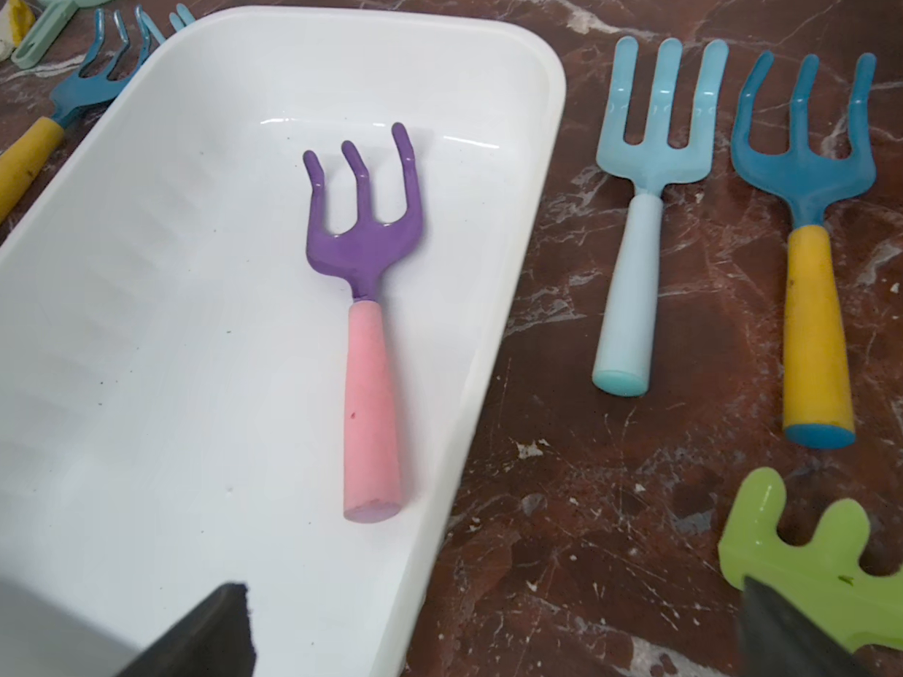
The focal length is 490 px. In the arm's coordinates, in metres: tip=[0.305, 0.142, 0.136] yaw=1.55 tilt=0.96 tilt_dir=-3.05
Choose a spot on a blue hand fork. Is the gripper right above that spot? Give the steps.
Blue hand fork: pixel (808, 179)
Going straight down, the gripper lands at: (537, 604)
Error right in the picture ≈ 0.154 m
Error up in the picture ≈ 0.192 m
Picture right, in the arm's axes = (cos(yaw), sin(yaw)) = (cos(1.55), sin(1.55)) = (0.021, 1.000)
Picture up, in the arm's axes = (-sin(yaw), cos(yaw)) = (-1.000, 0.021)
Move = error right * picture right + error up * picture up = 0.154 * (0.021, 1.000) + 0.192 * (-1.000, 0.021) = (-0.189, 0.158) m
Goal = tip + move = (0.305, 0.142) + (-0.189, 0.158) = (0.116, 0.300) m
Distance to move = sqrt((-0.189)^2 + 0.158^2) = 0.246 m
Lined up (within 0.02 m)? 0.246 >= 0.02, so no
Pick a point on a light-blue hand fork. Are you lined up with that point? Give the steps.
Light-blue hand fork: pixel (648, 163)
Going straight down, the gripper lands at: (537, 604)
Error right in the picture ≈ 0.072 m
Error up in the picture ≈ 0.211 m
Picture right, in the arm's axes = (cos(yaw), sin(yaw)) = (cos(1.55), sin(1.55)) = (0.021, 1.000)
Picture up, in the arm's axes = (-sin(yaw), cos(yaw)) = (-1.000, 0.021)
Move = error right * picture right + error up * picture up = 0.072 * (0.021, 1.000) + 0.211 * (-1.000, 0.021) = (-0.209, 0.076) m
Goal = tip + move = (0.305, 0.142) + (-0.209, 0.076) = (0.096, 0.218) m
Distance to move = sqrt((-0.209)^2 + 0.076^2) = 0.222 m
Lined up (within 0.02 m)? 0.222 >= 0.02, so no
